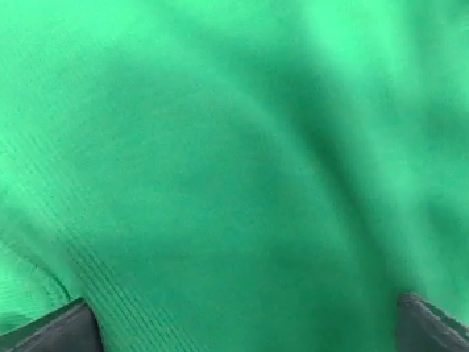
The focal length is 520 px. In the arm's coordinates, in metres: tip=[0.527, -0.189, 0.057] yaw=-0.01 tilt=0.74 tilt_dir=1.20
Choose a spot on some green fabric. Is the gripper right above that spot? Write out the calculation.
Green fabric: pixel (229, 132)
Going straight down, the gripper lands at: (253, 299)
Gap right in the picture ≈ -0.005 m
Gap up in the picture ≈ 0.048 m
Picture right, in the arm's axes = (cos(yaw), sin(yaw)) = (cos(-0.01), sin(-0.01)) = (1.000, -0.010)
Picture up, in the arm's axes = (-sin(yaw), cos(yaw)) = (0.010, 1.000)
Move = gap right × picture right + gap up × picture up = -0.005 × (1.000, -0.010) + 0.048 × (0.010, 1.000) = (-0.005, 0.048) m
Target = tip + move = (0.527, -0.189) + (-0.005, 0.048) = (0.522, -0.141) m
Length of the move = √((-0.005)² + 0.048²) = 0.048 m
Lined up (within 0.02 m)? 0.048 ≥ 0.02, so no
